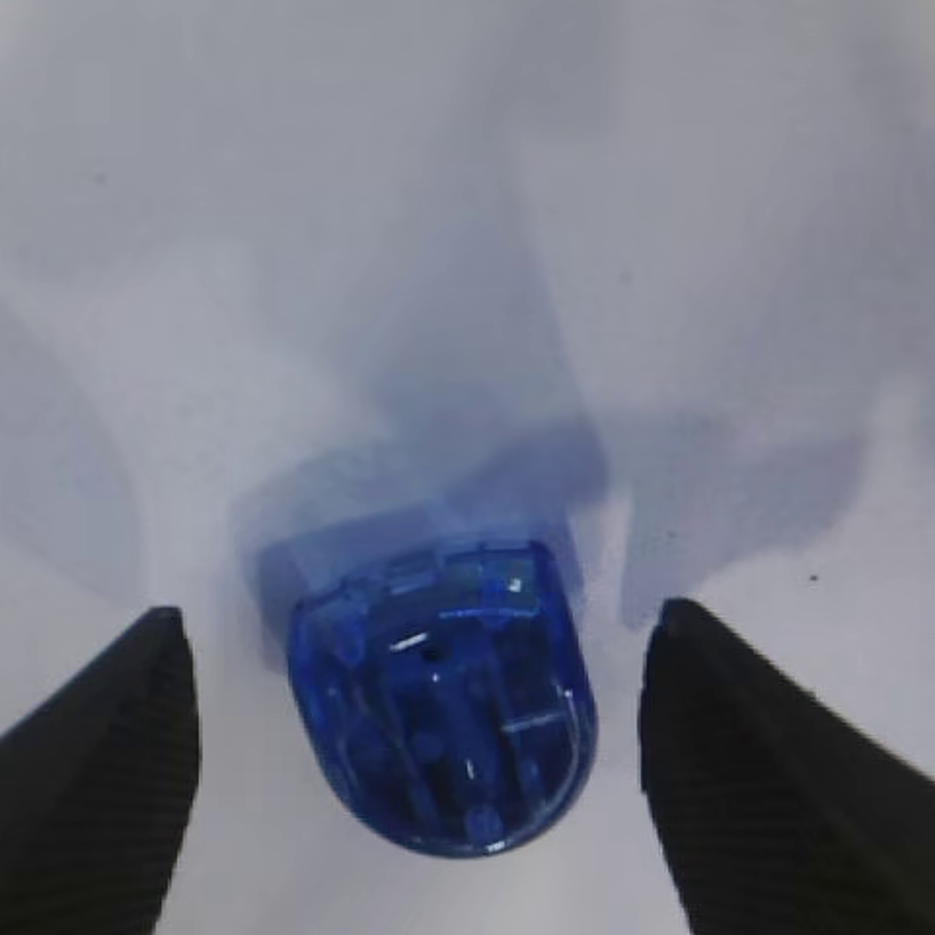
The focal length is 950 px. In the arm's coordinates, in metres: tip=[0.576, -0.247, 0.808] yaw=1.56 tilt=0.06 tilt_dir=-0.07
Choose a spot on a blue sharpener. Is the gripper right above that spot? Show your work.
Blue sharpener: at (441, 690)
Spot straight below the gripper: (415, 631)
Gap right in the image ≈ 0.003 m
Gap up in the image ≈ -0.007 m
Image right, in the arm's axes = (cos(yaw), sin(yaw)) = (cos(1.56), sin(1.56)) = (0.011, 1.000)
Image up, in the arm's axes = (-sin(yaw), cos(yaw)) = (-1.000, 0.011)
Move = gap right × image right + gap up × image up = 0.003 × (0.011, 1.000) + (-0.007) × (-1.000, 0.011) = (0.007, 0.003) m
Target = tip + move = (0.576, -0.247) + (0.007, 0.003) = (0.583, -0.244) m
Distance to move = √(0.007² + 0.003²) = 0.008 m
Lined up (within 0.02 m)? 0.008 < 0.02, so yes
